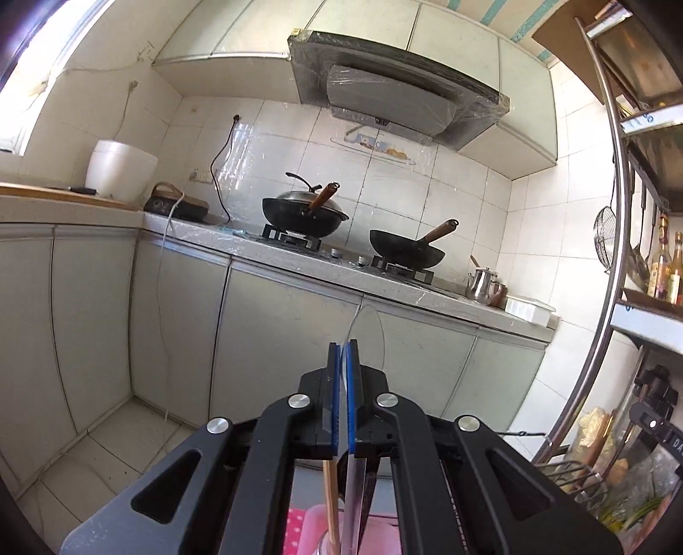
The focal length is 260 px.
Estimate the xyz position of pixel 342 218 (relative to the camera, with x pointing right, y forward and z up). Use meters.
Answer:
(0.001, 0.965, 0.234)

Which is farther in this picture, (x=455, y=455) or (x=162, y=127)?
(x=162, y=127)

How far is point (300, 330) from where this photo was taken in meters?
0.731

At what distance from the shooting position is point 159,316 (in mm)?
712

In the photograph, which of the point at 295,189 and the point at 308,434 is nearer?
the point at 308,434

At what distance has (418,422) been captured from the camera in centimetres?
6.8

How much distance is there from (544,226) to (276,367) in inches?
49.37

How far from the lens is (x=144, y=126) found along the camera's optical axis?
36.60 inches

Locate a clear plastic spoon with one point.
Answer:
(370,337)

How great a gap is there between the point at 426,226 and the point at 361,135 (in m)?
0.573

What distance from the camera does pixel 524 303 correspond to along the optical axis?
0.783 m

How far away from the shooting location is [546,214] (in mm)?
923

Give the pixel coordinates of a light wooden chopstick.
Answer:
(330, 500)

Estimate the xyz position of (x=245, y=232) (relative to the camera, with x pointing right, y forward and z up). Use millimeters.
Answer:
(-349, 899, 175)

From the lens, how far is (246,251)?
69.2 centimetres

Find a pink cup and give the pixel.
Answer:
(318, 530)

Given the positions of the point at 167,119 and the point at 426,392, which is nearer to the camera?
the point at 426,392

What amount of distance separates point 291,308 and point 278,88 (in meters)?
1.084

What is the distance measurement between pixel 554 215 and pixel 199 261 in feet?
4.605

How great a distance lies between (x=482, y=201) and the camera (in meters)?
1.253
